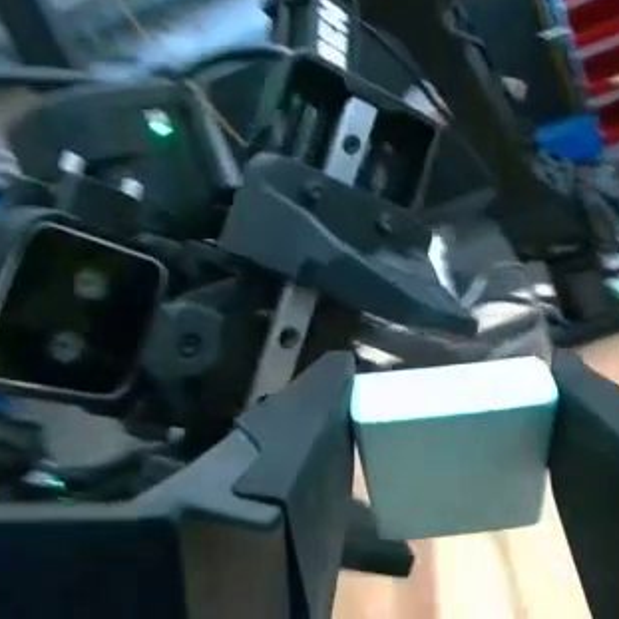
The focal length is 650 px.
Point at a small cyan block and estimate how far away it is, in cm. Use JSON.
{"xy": [452, 420], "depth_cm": 8.8}
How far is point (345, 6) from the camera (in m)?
0.38
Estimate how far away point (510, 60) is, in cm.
368.5
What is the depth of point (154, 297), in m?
0.19
